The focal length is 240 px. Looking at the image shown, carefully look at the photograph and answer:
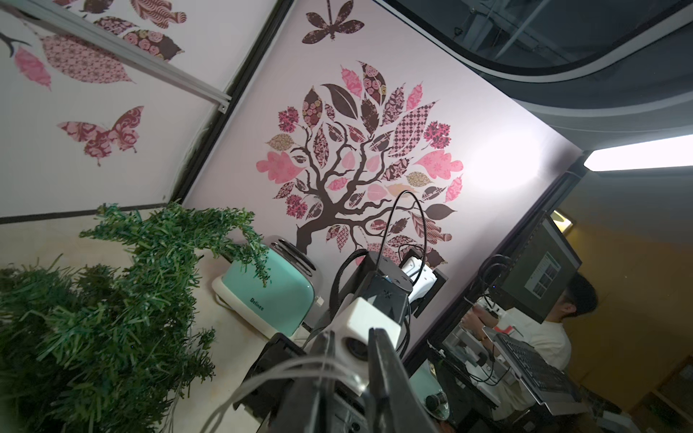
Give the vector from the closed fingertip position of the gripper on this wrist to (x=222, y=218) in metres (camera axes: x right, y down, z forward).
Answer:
(-0.121, -0.041, 0.135)

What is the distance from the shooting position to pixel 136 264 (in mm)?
208

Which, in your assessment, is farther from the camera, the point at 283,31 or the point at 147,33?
the point at 283,31

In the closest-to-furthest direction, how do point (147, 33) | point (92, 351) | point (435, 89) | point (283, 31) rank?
point (92, 351) → point (147, 33) → point (435, 89) → point (283, 31)

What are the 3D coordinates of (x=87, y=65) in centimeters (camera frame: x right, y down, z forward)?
(-56.4, -28.7, 52.0)

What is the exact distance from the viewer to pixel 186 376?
0.28m

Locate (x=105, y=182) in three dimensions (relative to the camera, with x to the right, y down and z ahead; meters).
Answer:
(-0.703, -0.067, 0.698)

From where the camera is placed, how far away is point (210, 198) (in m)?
0.93

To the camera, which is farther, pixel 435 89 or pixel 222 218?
pixel 435 89

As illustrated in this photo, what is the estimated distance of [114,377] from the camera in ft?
0.64

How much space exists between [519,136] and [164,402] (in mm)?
955

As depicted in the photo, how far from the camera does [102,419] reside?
188 mm

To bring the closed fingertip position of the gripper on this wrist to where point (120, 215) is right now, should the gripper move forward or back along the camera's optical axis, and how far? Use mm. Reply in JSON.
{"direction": "forward", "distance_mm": 106}

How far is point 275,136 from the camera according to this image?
0.87 m

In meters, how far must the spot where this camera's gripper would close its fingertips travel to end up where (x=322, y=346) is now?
0.01

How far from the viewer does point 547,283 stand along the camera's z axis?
29.22 inches

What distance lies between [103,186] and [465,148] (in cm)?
109.0

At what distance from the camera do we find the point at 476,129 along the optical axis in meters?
0.77

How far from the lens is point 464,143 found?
0.78 m

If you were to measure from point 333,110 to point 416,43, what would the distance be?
0.32m

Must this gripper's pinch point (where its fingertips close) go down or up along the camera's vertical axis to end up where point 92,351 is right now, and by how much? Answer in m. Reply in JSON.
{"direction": "down", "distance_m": 0.057}

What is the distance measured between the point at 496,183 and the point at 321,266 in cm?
63.8

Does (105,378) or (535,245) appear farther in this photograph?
(535,245)

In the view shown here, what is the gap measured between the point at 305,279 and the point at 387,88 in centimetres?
61.7

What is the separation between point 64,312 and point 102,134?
2.182ft

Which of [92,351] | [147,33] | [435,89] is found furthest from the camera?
[435,89]

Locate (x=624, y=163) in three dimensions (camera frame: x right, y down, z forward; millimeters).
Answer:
(662, -98, 581)
